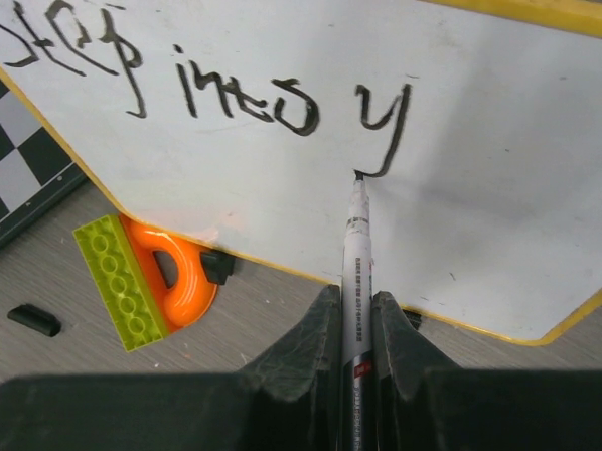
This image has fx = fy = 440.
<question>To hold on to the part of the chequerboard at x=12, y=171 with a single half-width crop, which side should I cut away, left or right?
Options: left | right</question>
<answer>right</answer>
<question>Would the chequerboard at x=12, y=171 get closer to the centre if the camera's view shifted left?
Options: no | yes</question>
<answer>yes</answer>
